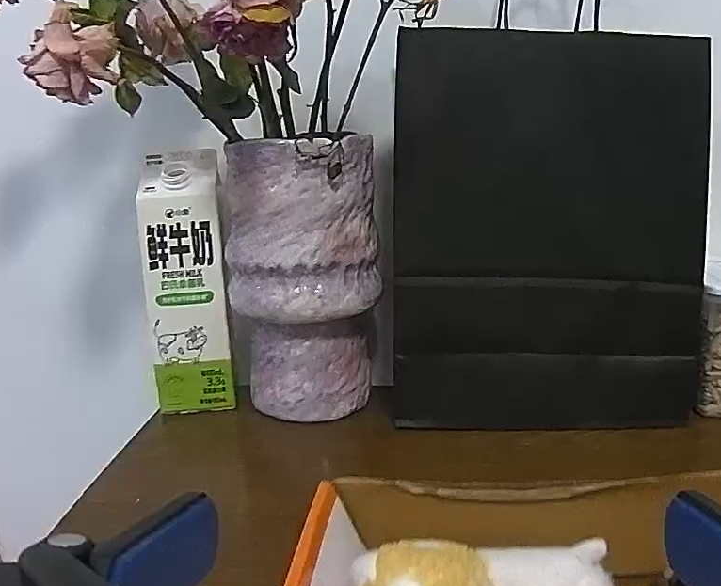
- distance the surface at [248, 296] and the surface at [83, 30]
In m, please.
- 0.26 m
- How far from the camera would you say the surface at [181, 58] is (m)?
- 0.54 m
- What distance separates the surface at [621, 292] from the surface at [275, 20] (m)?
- 0.34 m
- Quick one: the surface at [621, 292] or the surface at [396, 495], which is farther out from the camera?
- the surface at [621, 292]
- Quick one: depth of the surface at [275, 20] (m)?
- 0.44 m
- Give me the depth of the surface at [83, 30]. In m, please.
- 0.45 m
